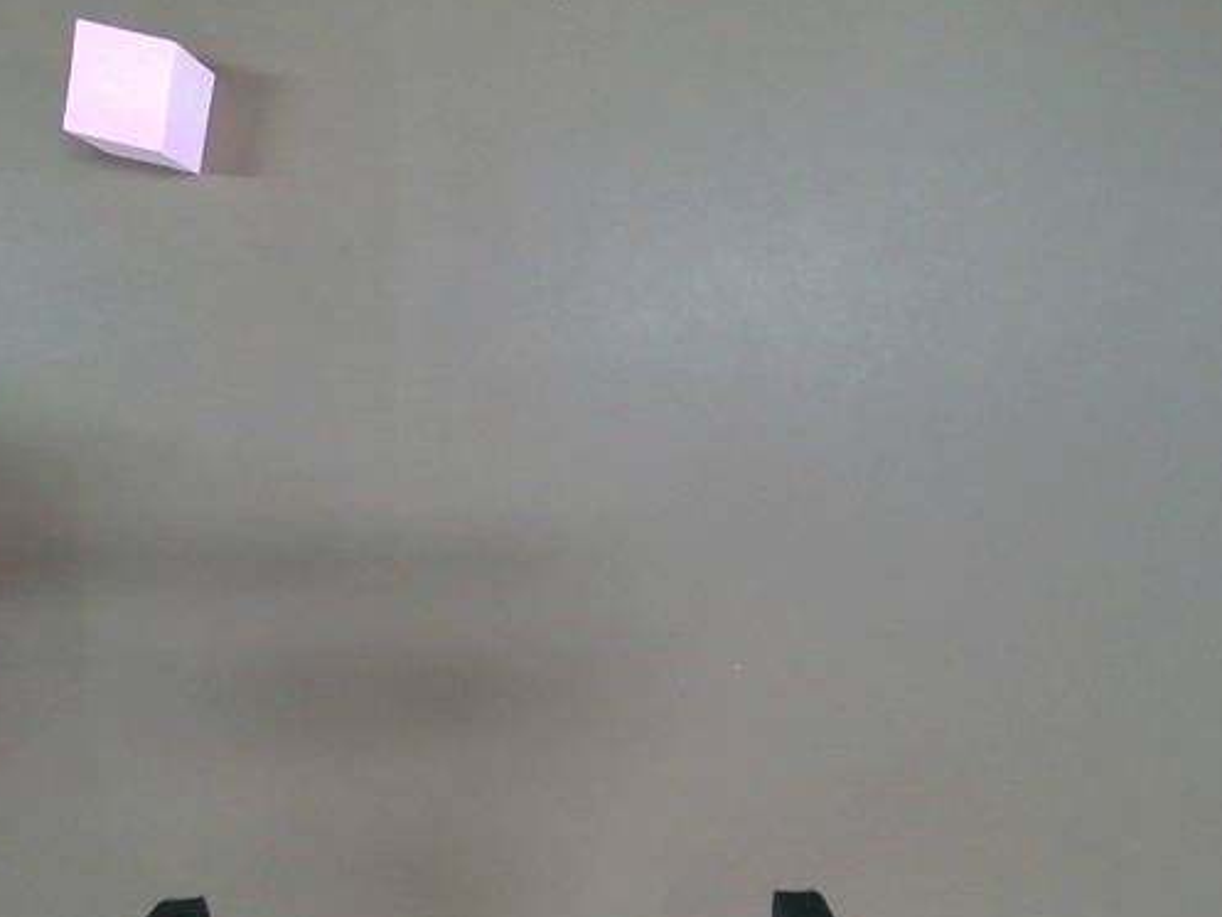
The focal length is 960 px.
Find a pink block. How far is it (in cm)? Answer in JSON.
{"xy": [138, 99], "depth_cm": 55.1}
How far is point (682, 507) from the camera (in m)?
0.643
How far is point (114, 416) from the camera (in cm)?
64.4
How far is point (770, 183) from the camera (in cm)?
60.4
